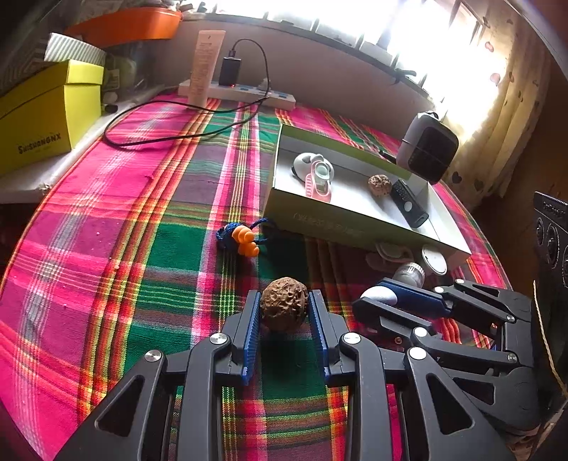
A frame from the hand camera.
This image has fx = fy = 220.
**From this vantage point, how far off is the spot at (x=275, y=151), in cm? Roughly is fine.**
18 cm

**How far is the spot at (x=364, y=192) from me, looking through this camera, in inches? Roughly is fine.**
10 in

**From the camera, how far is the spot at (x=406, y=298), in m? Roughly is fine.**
0.13 m

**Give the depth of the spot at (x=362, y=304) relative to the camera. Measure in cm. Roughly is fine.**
13 cm

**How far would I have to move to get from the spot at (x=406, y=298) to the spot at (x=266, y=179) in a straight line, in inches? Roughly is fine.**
6 in

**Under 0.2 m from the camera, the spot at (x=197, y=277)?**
yes

